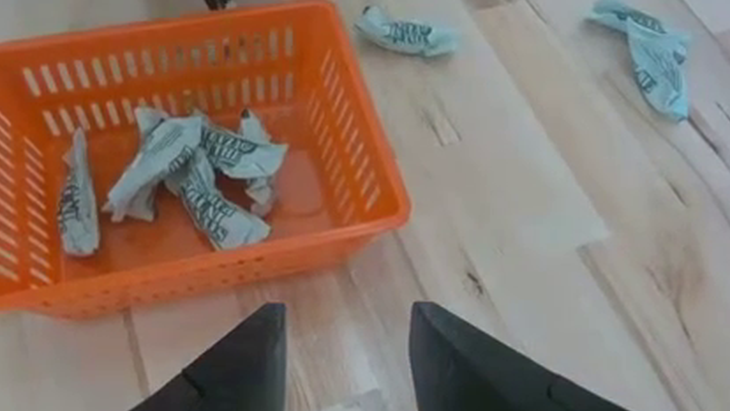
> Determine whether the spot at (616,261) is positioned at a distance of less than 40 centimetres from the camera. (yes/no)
yes
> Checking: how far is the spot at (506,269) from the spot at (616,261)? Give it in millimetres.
52 millimetres
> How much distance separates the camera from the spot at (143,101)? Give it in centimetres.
25.4 centimetres
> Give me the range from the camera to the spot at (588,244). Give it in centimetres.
27.9 centimetres
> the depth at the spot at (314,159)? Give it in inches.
10.8 inches
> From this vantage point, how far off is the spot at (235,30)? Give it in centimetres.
24.4 centimetres
